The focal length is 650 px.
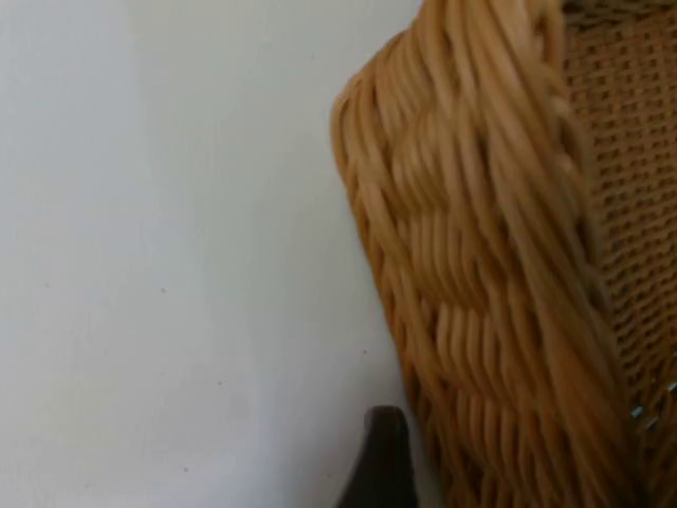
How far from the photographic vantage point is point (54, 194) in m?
0.12

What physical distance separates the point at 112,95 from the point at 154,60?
0.01 meters

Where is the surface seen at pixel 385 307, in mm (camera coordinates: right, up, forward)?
(11, -10, 159)

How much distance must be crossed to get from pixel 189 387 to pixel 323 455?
40 mm

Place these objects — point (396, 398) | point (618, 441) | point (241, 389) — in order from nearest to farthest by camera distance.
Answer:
point (618, 441), point (241, 389), point (396, 398)

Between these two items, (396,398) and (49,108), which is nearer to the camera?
(49,108)

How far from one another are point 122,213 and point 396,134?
0.191 feet

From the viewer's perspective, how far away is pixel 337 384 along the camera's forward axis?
15.8cm

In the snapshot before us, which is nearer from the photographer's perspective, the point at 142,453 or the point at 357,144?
the point at 142,453

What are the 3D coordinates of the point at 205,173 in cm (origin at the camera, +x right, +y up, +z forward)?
(-2.9, 2.0, 13.7)

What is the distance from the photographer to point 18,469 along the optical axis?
0.11m

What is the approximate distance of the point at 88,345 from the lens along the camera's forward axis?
120 millimetres

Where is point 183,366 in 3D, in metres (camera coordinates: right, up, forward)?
(-0.032, -0.020, 0.132)

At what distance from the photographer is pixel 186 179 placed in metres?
0.13

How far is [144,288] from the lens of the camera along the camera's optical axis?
127 millimetres

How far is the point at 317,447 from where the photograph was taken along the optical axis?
0.15 metres

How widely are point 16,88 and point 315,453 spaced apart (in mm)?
98

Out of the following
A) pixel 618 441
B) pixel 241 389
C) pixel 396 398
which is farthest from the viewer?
pixel 396 398

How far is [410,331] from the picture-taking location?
15.3 centimetres

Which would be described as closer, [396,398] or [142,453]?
[142,453]

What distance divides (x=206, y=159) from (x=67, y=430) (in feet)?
0.20

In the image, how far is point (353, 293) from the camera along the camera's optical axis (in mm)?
163

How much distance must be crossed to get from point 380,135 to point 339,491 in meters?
0.08
